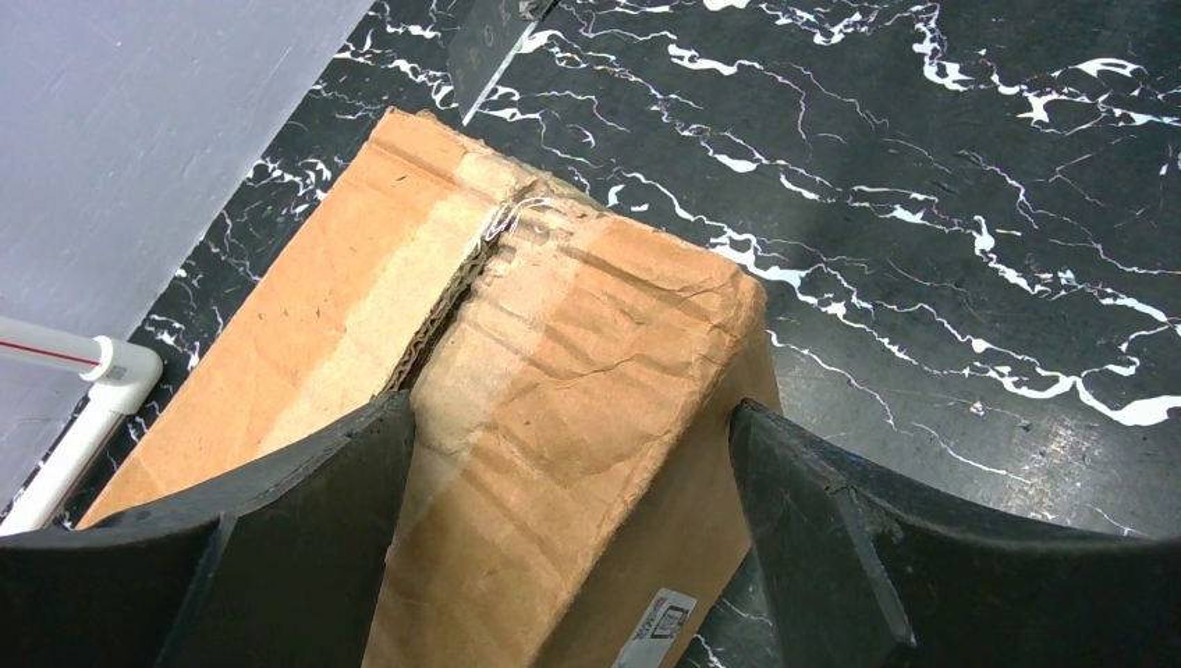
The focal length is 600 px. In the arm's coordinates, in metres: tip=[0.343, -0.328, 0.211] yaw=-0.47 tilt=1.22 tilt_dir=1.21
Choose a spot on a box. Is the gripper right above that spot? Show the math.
Box: at (567, 327)
Spot straight below the gripper: (569, 411)
Offset right in the image ≈ 0.006 m
Offset up in the image ≈ 0.015 m
Image right, in the arm's axes = (cos(yaw), sin(yaw)) = (cos(-0.47), sin(-0.47)) = (0.892, -0.453)
Image up, in the arm's axes = (-sin(yaw), cos(yaw)) = (0.453, 0.892)
Move = offset right * image right + offset up * image up = 0.006 * (0.892, -0.453) + 0.015 * (0.453, 0.892) = (0.012, 0.011) m
New position = tip + move = (0.343, -0.328) + (0.012, 0.011) = (0.355, -0.317) m
Distance to move = sqrt(0.012^2 + 0.011^2) = 0.016 m
Lined up (within 0.02 m)? 0.016 < 0.02, so yes
